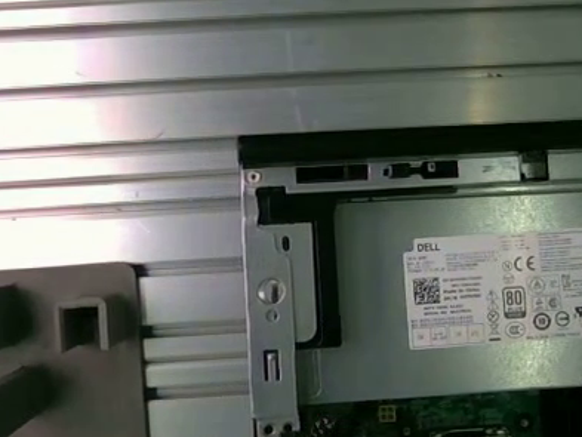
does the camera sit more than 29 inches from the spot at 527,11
no
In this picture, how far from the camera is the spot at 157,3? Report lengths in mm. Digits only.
386
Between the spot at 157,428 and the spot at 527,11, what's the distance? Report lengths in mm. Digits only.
369
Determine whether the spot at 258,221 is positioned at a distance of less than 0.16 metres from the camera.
no
